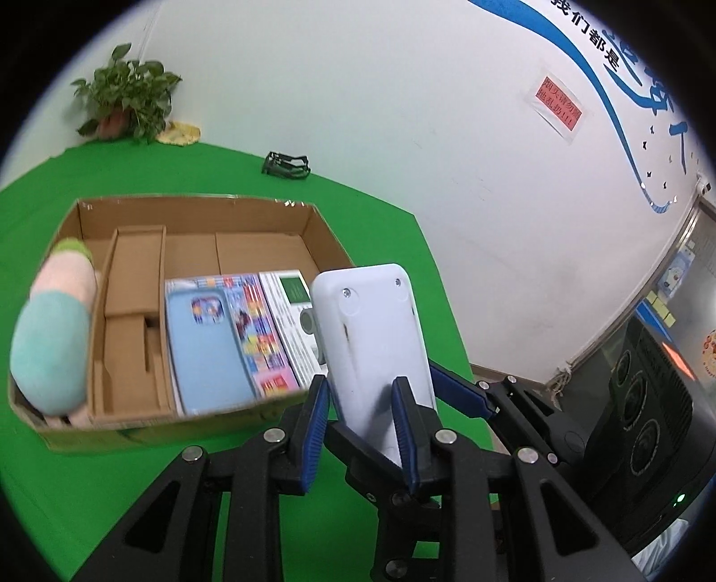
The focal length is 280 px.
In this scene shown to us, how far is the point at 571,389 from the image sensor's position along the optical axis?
141.4 centimetres

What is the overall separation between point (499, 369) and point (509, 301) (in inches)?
22.55

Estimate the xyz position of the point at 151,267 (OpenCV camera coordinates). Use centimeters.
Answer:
(-25.4, -4.6, 25.7)

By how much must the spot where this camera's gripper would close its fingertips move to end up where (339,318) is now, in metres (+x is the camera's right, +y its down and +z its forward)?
(-0.010, -0.029, 0.004)

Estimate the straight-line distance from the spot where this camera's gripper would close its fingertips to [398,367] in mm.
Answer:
25

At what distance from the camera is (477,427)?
378 millimetres

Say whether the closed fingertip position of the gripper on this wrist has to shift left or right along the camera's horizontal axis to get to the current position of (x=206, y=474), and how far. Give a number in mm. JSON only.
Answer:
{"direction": "left", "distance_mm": 46}

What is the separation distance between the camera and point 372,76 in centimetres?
64.5

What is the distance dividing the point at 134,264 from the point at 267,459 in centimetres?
31.7

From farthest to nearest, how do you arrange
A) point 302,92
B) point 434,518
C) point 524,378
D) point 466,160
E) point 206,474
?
1. point 524,378
2. point 466,160
3. point 302,92
4. point 434,518
5. point 206,474

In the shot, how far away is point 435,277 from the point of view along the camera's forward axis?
2.189 feet

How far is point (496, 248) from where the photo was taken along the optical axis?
3.339 feet

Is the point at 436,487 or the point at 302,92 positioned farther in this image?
the point at 302,92

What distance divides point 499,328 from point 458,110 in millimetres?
1059

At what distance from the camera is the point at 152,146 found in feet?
1.997

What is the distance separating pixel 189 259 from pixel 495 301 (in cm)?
122.9

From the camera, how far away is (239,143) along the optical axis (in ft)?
2.587

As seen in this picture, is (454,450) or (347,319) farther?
(347,319)

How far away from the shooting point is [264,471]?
0.063 meters

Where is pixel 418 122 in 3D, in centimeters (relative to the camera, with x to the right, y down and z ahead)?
(18.9, -60.0, 74.1)

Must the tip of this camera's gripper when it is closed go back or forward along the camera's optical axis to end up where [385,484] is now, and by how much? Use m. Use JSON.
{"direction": "back", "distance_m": 0.023}

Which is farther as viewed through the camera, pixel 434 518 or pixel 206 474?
pixel 434 518

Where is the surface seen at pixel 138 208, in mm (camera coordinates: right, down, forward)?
(-344, -150, 300)

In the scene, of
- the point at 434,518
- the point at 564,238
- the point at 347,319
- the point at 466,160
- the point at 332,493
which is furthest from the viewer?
the point at 564,238

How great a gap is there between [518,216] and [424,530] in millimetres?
1116

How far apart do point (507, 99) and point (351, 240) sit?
2.490 ft

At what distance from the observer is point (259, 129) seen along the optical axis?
76.0cm
